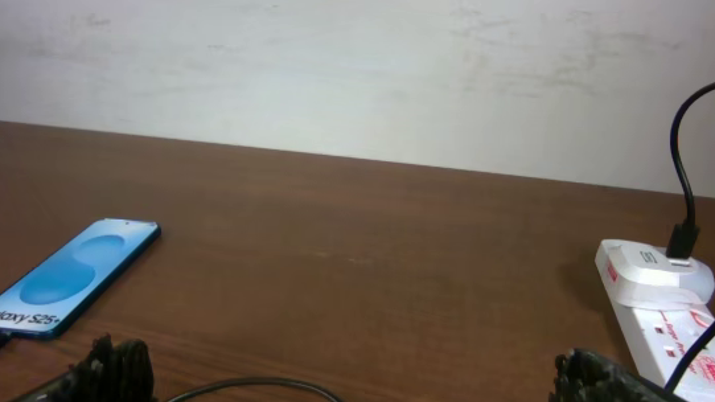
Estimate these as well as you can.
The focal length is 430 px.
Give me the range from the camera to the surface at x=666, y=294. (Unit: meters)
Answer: Looks like 0.318 m.
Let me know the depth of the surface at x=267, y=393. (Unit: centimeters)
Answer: About 28.4 cm.
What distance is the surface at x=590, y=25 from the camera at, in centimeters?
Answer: That's 50.2 cm.
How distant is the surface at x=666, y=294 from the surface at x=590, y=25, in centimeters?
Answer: Close to 33.4 cm.
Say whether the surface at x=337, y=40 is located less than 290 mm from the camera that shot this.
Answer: nope
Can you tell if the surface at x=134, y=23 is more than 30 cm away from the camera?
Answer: yep
